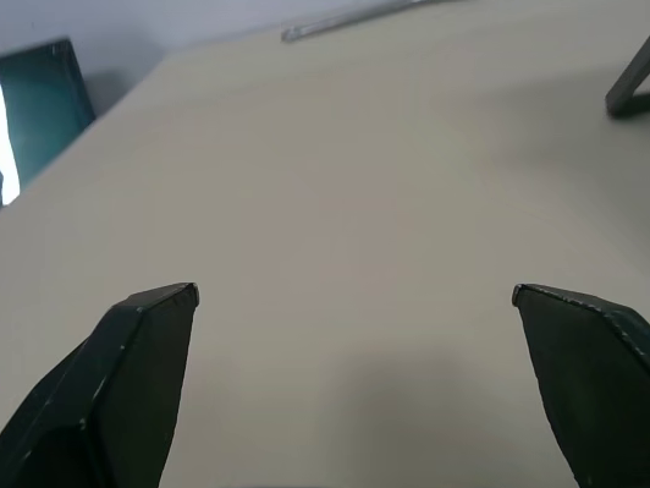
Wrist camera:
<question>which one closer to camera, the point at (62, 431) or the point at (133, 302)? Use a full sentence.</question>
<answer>Between the point at (62, 431) and the point at (133, 302), the lens is nearest to the point at (62, 431).</answer>
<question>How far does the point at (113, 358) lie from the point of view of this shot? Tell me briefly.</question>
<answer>The depth of the point at (113, 358) is 0.065 metres.</answer>
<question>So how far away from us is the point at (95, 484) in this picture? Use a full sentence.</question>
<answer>The camera sees the point at (95, 484) at a depth of 0.061 metres.</answer>
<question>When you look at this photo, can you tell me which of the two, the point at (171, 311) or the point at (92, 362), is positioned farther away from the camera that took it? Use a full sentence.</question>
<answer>Ranking the point at (171, 311) and the point at (92, 362) by depth, the farther comes out as the point at (171, 311).</answer>
